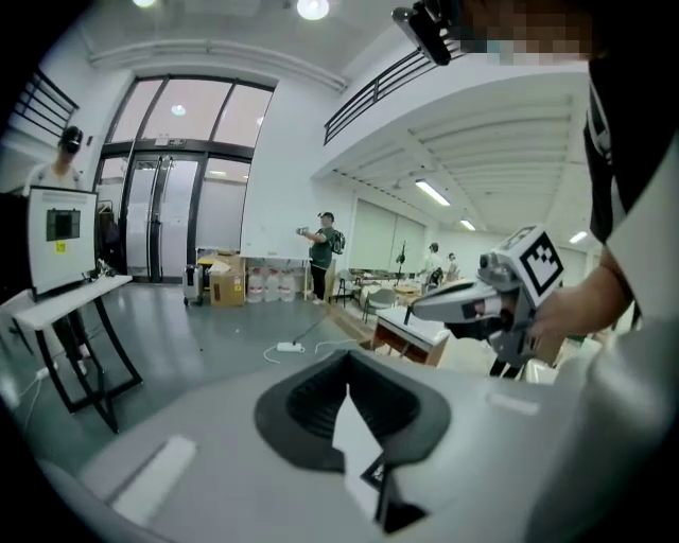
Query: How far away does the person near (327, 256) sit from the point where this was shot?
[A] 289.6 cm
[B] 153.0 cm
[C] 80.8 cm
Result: A
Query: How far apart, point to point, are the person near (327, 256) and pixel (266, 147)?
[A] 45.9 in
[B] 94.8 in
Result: B
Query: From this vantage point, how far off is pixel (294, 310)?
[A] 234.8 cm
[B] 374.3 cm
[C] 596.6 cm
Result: A
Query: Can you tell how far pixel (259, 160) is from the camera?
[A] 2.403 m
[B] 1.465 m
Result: A
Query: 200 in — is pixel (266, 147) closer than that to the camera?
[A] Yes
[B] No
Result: A
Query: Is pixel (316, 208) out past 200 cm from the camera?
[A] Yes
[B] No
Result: A
